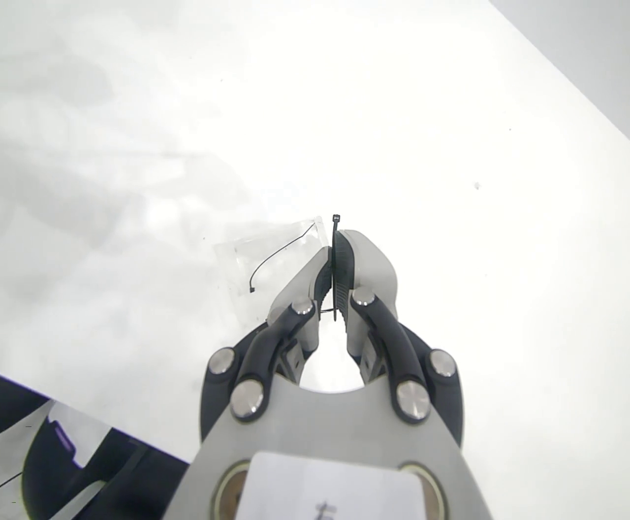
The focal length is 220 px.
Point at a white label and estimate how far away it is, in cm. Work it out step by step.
Pixel: (283, 486)
Endpoints: (244, 485), (421, 485)
Size in the image = 421 − 244 = 177 px
Real size ≈ 3.6 cm
Depth = focal length × real size ÷ size in the image = 220 × 3.6 ÷ 177 = 4.5 cm
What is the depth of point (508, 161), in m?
0.28
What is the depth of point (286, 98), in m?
0.24
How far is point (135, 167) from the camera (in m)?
0.21
